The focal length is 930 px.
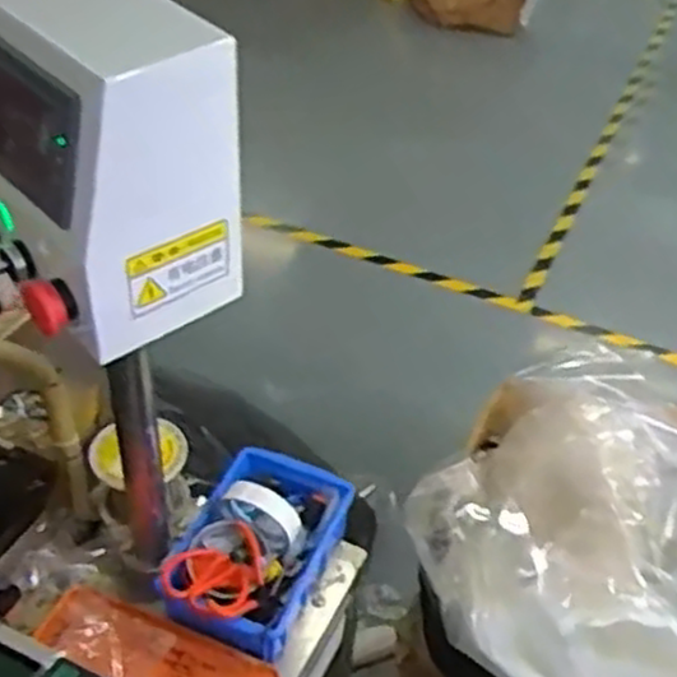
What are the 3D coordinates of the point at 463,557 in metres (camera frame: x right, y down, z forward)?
(0.153, 0.269, 1.135)

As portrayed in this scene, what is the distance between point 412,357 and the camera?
236.5 centimetres

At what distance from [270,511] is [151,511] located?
0.391 feet

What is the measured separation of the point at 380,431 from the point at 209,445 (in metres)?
1.122

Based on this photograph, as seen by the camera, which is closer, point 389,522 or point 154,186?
point 154,186

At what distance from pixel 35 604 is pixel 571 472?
2.092 feet

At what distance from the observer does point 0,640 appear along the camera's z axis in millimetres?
782

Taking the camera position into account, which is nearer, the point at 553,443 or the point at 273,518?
the point at 273,518

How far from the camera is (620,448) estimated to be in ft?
3.712

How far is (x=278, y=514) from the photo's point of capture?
2.967ft

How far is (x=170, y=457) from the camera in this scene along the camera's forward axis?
953 millimetres

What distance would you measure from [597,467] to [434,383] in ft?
4.045

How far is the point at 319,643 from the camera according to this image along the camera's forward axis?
0.930 meters

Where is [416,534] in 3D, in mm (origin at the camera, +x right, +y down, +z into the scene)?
(95, 241, 1137)

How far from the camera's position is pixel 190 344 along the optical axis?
231.9cm

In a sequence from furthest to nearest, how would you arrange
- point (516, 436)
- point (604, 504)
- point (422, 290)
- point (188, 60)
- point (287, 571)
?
point (422, 290)
point (516, 436)
point (604, 504)
point (287, 571)
point (188, 60)

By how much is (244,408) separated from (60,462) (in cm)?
82.6

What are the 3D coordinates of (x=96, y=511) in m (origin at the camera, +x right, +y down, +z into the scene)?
(-0.261, 0.187, 1.000)

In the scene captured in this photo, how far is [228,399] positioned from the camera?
5.730 feet

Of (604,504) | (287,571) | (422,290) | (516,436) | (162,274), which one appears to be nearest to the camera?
(162,274)

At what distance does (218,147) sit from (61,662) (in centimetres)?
46.1

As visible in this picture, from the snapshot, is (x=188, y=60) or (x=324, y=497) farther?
(x=324, y=497)

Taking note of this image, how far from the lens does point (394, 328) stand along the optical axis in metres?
2.358
